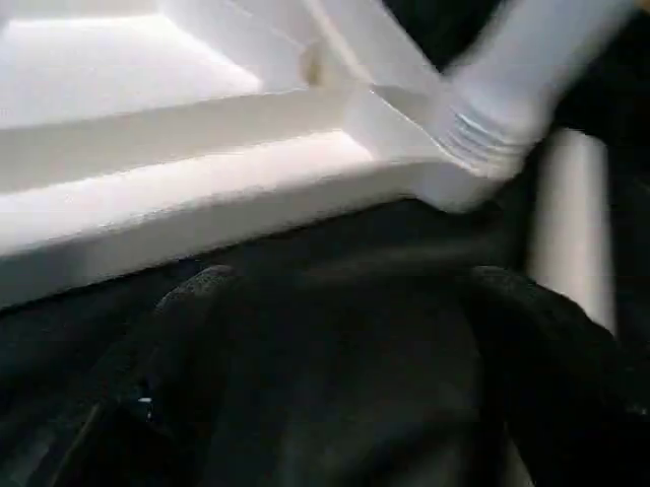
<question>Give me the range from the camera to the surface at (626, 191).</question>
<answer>Approximately 24.9 centimeters.</answer>
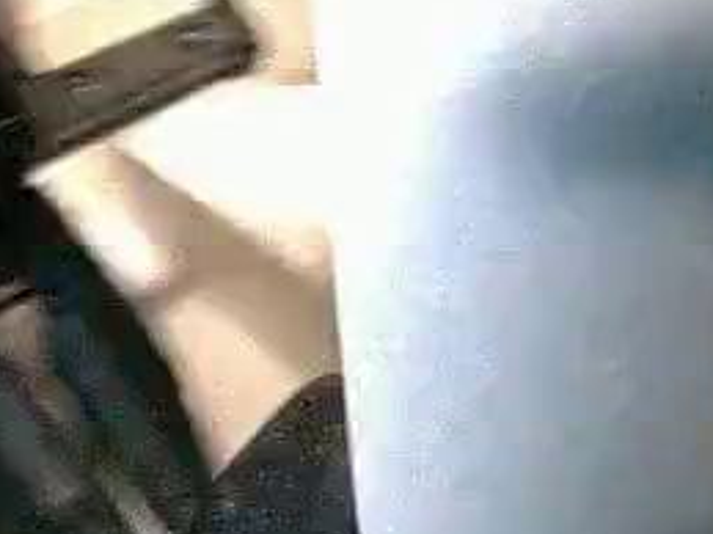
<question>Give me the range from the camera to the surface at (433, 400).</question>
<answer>Approximately 6.3 centimeters.</answer>
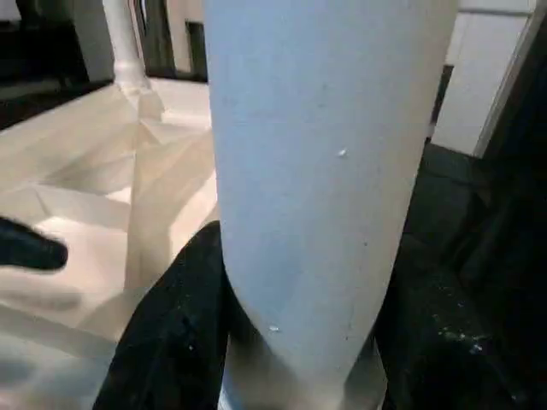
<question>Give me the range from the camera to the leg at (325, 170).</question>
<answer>Approximately 5.6 centimeters.</answer>
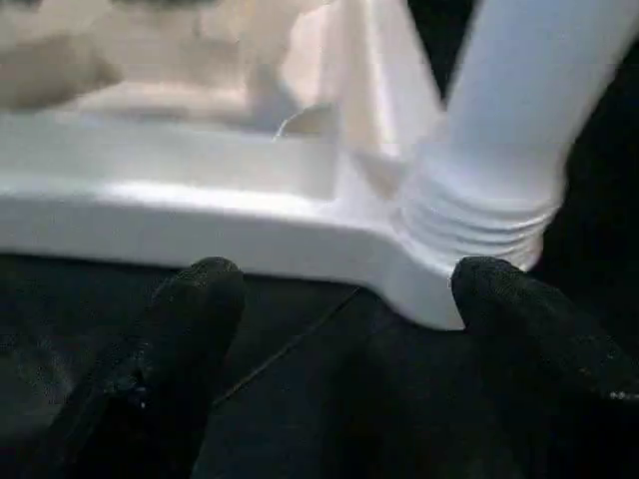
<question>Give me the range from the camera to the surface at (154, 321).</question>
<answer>Approximately 7.3 centimeters.</answer>
